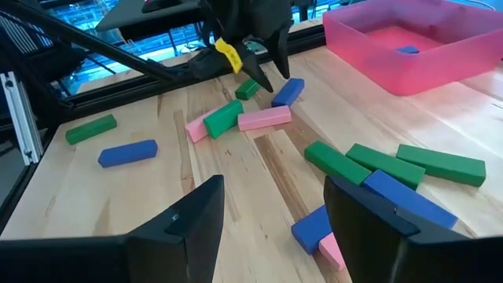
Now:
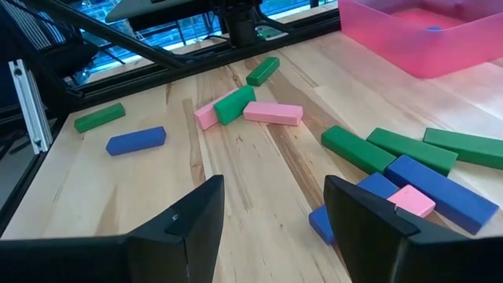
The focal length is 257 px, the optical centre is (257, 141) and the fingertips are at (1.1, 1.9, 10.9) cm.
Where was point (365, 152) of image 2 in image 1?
[344, 166]
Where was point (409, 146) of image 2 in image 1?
[384, 161]
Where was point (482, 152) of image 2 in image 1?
[447, 167]
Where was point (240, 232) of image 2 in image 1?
[228, 242]
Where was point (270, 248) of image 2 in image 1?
[256, 257]
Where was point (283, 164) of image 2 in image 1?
[269, 178]
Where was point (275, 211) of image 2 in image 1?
[261, 222]
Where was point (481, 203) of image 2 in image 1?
[443, 214]
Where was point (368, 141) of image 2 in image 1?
[347, 156]
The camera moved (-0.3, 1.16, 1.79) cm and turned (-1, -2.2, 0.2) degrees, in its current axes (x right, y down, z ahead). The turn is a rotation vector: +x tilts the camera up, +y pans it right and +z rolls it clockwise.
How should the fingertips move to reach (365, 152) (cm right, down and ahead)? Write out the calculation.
Same point in image 1: (344, 166)
Lens distortion: small
Without the rotation = (344, 166) rotated by (1, 2.2, -0.2) degrees = (355, 161)
Disparity in x = 355 − 365 = -10 px
Pixels from centre = 355 − 257 = 98 px
Depth = (focal length × move right − pixels from centre × move ahead) / disparity = (257 × (-0.3) − 98 × 1.79) / (-10) = (-77.1 − 175.42) / (-10) = -252.52 / (-10) = 25.3 cm
Right of the camera = (x − centre x) × depth / focal length = (365 − 257) × 25.3 / 257 = 10.6 cm
Down from the camera = (y − centre y) × depth / focal length = (152 − 141) × 25.3 / 257 = 1.1 cm
From the fingertips = (right, down, depth) − fingertips = (10.6, 1.1, 25.3) − (1.1, 1.9, 10.9) = (9.5, -0.8, 14.4) cm
Is that point where the fingertips would close? no
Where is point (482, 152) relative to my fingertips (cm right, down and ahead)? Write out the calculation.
Same point in image 1: (447, 167)
Lens distortion: small
Without the rotation = (447, 167) rotated by (1, 2.2, -0.2) degrees = (462, 162)
Disparity in x = 462 − 482 = -20 px
Pixels from centre = 462 − 257 = 205 px
Depth = (focal length × move right − pixels from centre × move ahead) / disparity = (257 × (-0.3) − 205 × 1.79) / (-20) = (-77.1 − 366.95) / (-20) = -444.05 / (-20) = 22.2 cm
Right of the camera ≈ 19.7 cm
Down from the camera ≈ 0.9 cm
From the fingertips = (right, down, depth) − fingertips = (19.7, 0.9, 22.2) − (1.1, 1.9, 10.9) = (18.6, -1.0, 11.3) cm
Is that point where the fingertips would close? no
